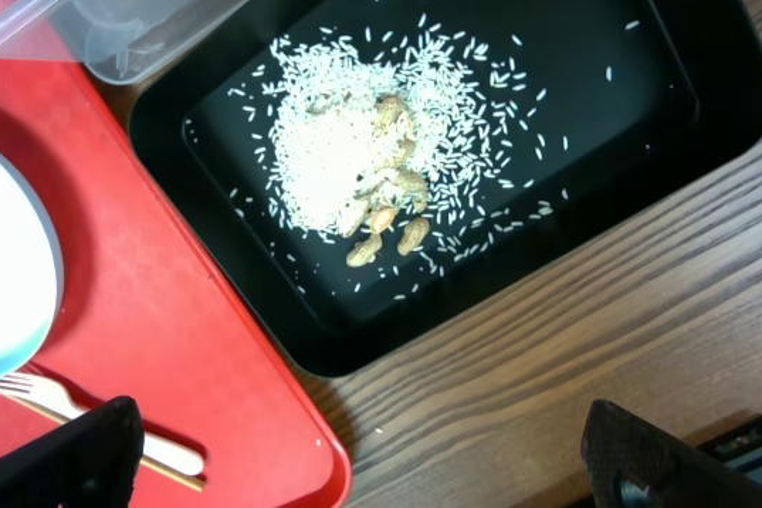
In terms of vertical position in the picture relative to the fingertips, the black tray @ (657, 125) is further up.
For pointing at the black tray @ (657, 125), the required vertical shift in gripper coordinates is up.
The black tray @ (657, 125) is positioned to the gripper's right.
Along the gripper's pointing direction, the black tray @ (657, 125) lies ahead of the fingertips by 18.2 centimeters.
